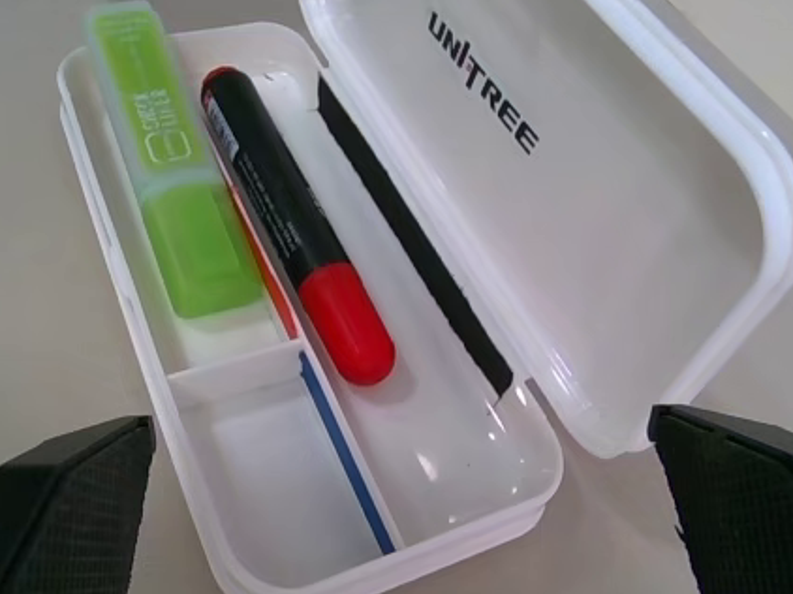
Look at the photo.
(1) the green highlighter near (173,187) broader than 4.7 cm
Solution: no
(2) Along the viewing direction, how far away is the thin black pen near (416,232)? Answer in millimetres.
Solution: about 226 mm
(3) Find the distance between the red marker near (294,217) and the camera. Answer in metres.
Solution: about 0.221 m
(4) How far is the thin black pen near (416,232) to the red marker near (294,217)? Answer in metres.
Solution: about 0.037 m
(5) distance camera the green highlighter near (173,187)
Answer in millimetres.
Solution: about 222 mm
